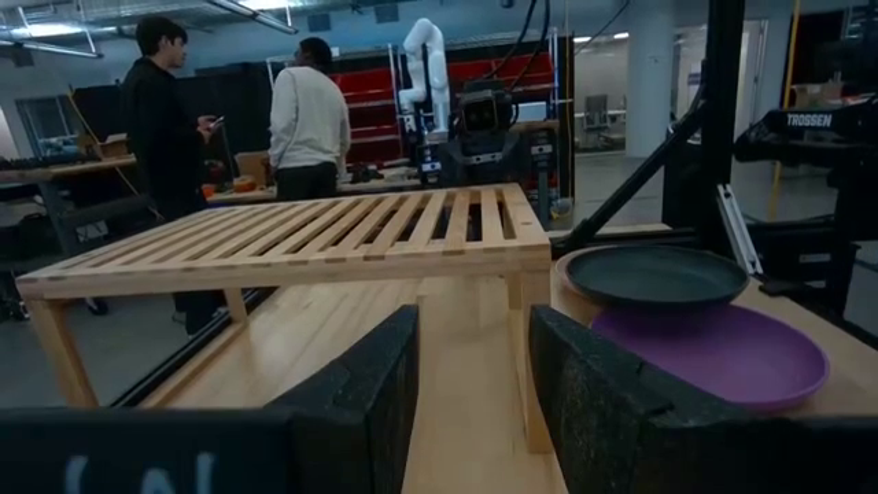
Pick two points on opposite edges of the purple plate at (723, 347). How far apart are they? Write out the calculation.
True size ≈ 17.9 cm
Edges: (641, 311), (817, 389)
Apparent size = √((817 − 641)² + (389 − 311)²) = 193 px
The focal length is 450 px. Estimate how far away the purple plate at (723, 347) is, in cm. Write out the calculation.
Distance from the camera = focal length × true size / apparent size = 450 × 17.9 / 193 = 41.7 cm
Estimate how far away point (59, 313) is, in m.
0.358
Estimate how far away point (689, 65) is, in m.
4.445
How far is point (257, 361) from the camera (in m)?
0.525
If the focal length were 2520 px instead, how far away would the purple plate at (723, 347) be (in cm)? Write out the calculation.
Distance from the camera = focal length × true size / apparent size = 2520 × 17.9 / 193 = 233.7 cm
